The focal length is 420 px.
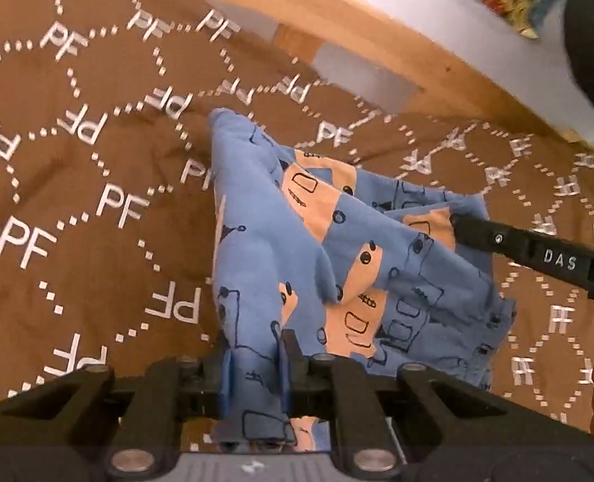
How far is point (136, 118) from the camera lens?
0.279 metres

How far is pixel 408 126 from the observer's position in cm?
41.8

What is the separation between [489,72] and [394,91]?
186 millimetres

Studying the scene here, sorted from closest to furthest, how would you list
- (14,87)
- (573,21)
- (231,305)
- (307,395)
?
(307,395) → (231,305) → (14,87) → (573,21)

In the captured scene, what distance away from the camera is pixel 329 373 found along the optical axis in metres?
0.101

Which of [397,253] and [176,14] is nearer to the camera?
[397,253]

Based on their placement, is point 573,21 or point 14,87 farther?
point 573,21

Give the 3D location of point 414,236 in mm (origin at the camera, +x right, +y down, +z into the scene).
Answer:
(69, -3, 235)

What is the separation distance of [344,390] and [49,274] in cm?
18.4

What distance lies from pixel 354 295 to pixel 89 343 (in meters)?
0.151

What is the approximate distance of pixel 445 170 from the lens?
0.416 metres

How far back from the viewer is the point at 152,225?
0.841ft

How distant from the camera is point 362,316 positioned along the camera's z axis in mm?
239

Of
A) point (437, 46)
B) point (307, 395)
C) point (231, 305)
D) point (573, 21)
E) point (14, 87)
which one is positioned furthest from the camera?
point (437, 46)

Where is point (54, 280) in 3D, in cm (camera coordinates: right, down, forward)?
(-13.2, 2.2, 19.9)

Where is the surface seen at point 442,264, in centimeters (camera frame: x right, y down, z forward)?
(8.5, 1.4, 23.1)

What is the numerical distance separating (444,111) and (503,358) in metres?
0.305

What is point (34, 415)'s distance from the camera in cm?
6.8

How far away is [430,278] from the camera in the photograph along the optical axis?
233mm

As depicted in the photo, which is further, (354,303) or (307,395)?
(354,303)

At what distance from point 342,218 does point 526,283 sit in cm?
22.1

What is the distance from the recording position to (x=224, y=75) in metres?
0.343

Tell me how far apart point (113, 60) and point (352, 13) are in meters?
0.247
